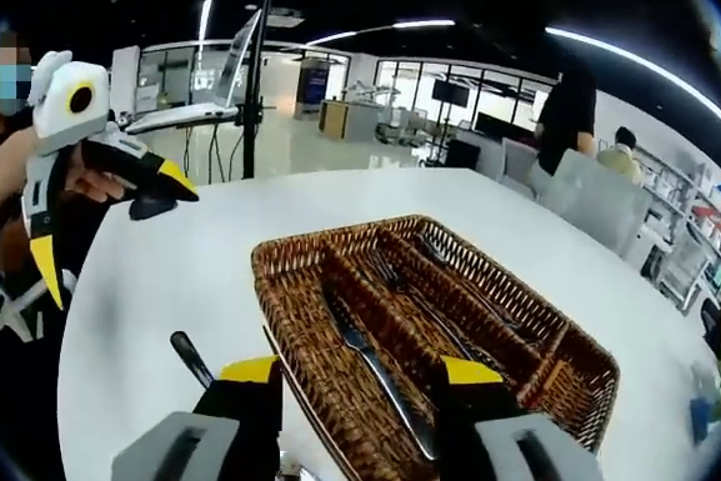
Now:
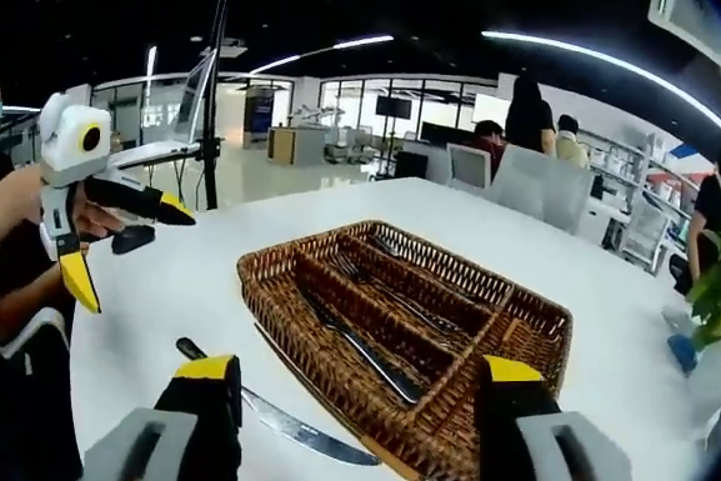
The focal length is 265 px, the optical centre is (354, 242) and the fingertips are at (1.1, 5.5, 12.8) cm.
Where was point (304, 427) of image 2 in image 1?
[303, 471]
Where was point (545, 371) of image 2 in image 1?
[576, 429]
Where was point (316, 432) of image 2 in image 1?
[314, 478]
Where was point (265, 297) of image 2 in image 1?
[275, 303]
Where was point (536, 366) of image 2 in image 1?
[569, 422]
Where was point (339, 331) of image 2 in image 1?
[360, 354]
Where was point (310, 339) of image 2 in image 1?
[324, 359]
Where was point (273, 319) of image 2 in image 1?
[280, 330]
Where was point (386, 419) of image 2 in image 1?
[395, 473]
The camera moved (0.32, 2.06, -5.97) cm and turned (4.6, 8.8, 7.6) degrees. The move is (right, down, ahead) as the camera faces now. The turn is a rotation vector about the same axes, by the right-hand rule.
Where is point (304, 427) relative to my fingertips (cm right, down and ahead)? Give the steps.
Match in image 1: (303, 471)
Lens distortion: too large to triangulate
Estimated depth: about 17.0 cm
Right of the camera: about -4.0 cm
Down from the camera: about 14.8 cm
Offset = (right, down, depth) - fingertips = (-4.0, 14.8, 17.0) - (1.1, 5.5, 12.8) = (-5.1, 9.3, 4.2) cm
Between the fingers? no
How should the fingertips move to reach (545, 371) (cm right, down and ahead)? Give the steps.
Match in image 1: (576, 429)
Lens distortion: too large to triangulate
Estimated depth: about 21.2 cm
Right of the camera: about 21.3 cm
Down from the camera: about 14.5 cm
Offset = (right, down, depth) - fingertips = (21.3, 14.5, 21.2) - (1.1, 5.5, 12.8) = (20.2, 9.0, 8.4) cm
Between the fingers? no
